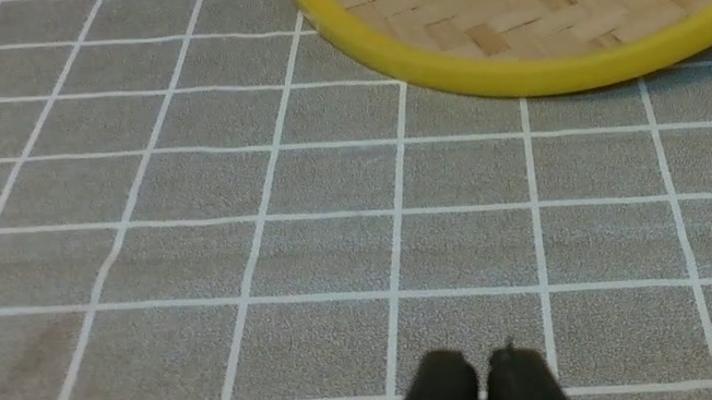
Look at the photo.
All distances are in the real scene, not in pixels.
Operator: Checking: how far is the point at (538,49) from the point at (641,60)?
Robot: The distance from the point at (538,49) to the point at (641,60) is 4.3 cm.
Operator: Range to the point at (641,60)?
Robot: Relative to the camera, the point at (641,60) sits at a depth of 36.2 cm.
Operator: Which one is more in the foreground, the point at (80,231) or the point at (546,329)?
Robot: When the point at (80,231) and the point at (546,329) are compared by distance to the camera, the closer is the point at (546,329).
Operator: Estimate the camera's range to the point at (538,49).
Robot: Measured from the camera, the point at (538,49) is 38.6 cm away.
Operator: I want to know how far the point at (522,297) is from the camera.
Robot: The point at (522,297) is at a depth of 30.5 cm.
Operator: Give the depth of the point at (50,156) relative to the camera.
Robot: The estimated depth of the point at (50,156) from the camera is 38.8 cm.
